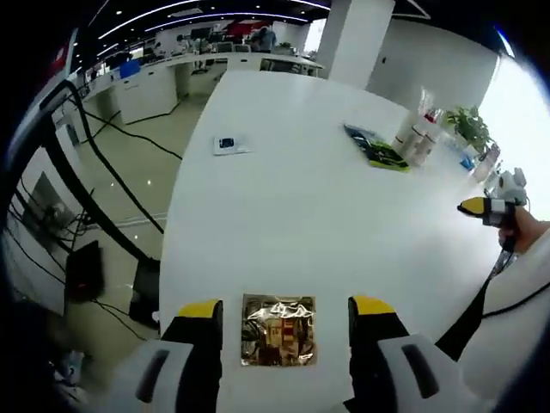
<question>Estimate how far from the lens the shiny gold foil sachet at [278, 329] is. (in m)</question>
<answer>0.127 m</answer>
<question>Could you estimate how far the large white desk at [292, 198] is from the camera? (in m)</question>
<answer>0.211 m</answer>
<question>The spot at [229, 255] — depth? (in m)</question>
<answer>0.159 m</answer>
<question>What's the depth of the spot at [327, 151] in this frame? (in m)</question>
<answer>0.287 m</answer>
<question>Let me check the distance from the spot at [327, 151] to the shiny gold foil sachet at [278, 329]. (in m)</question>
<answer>0.271 m</answer>
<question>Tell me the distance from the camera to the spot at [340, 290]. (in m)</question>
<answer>0.154 m</answer>
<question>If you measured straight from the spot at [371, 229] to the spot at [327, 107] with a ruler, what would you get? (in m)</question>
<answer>0.404 m</answer>
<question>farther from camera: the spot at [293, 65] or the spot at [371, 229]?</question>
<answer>the spot at [293, 65]</answer>
